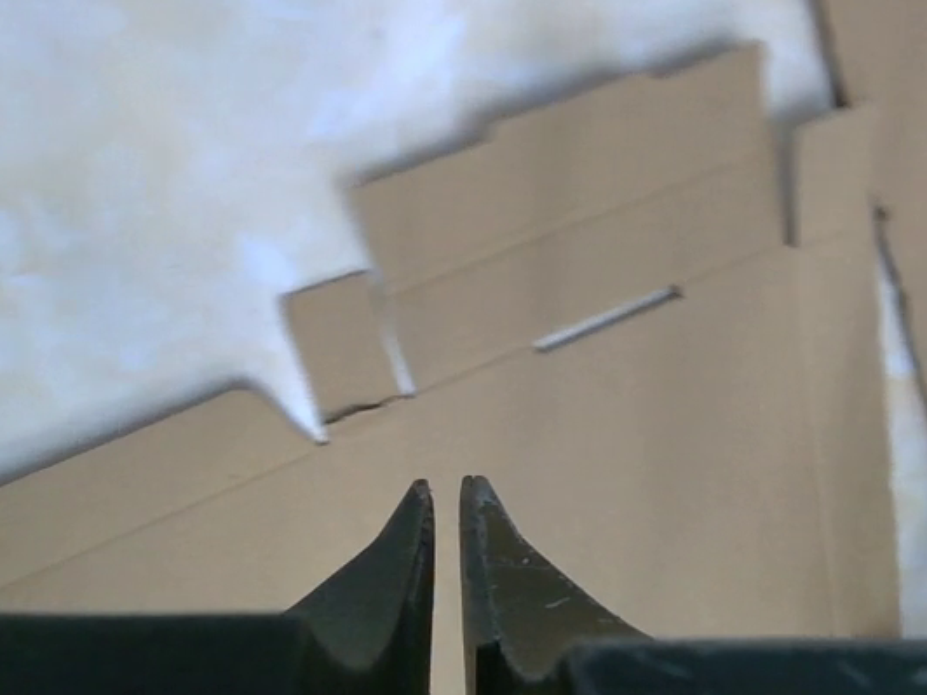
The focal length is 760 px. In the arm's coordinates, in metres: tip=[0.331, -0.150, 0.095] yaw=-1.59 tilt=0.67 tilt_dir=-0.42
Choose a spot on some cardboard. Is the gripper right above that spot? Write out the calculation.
Cardboard: at (671, 439)
Spot straight below the gripper: (372, 396)
Gap right in the picture ≈ 0.103 m
Gap up in the picture ≈ -0.023 m
Picture right, in the arm's axes = (cos(yaw), sin(yaw)) = (cos(-1.59), sin(-1.59)) = (-0.019, -1.000)
Picture up, in the arm's axes = (-sin(yaw), cos(yaw)) = (1.000, -0.019)
Move = gap right · picture right + gap up · picture up = 0.103 · (-0.019, -1.000) + (-0.023) · (1.000, -0.019) = (-0.025, -0.103) m
Target = tip + move = (0.331, -0.150) + (-0.025, -0.103) = (0.306, -0.253) m
Distance to move = √((-0.025)² + (-0.103)²) = 0.106 m
Lined up (within 0.02 m)? 0.106 ≥ 0.02, so no
